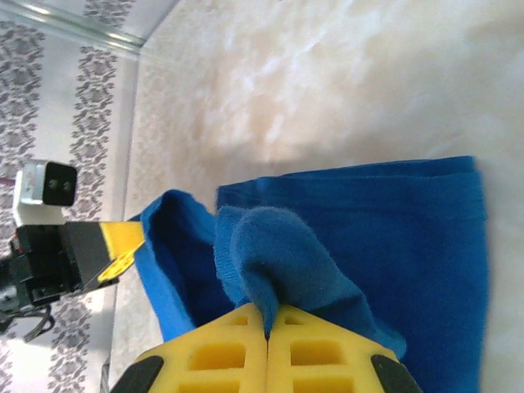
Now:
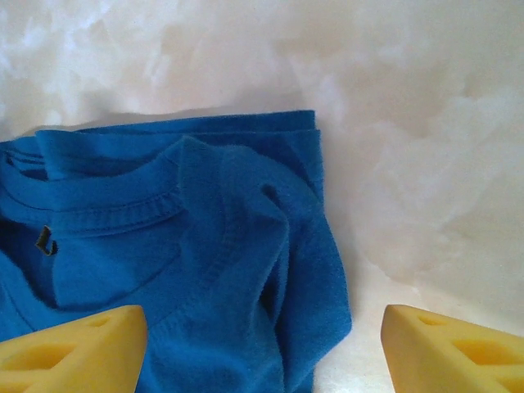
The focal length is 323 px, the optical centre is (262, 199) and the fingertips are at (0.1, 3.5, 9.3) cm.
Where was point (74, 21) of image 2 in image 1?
[299, 47]
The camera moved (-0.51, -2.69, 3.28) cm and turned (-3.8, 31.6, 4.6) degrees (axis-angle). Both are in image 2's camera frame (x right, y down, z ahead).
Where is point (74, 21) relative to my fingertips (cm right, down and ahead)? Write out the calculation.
Same point in image 1: (299, 47)
Lens distortion: small, but the parallax is too slight for a reliable depth
Depth: about 17.0 cm
Right of the camera: about -10.0 cm
Down from the camera: about -9.5 cm
From the fingertips = (right, down, depth) - fingertips = (-10.0, -9.5, 17.0) - (0.1, 3.5, 9.3) = (-10.1, -13.0, 7.7) cm
Would closing now pinch that exact spot? no
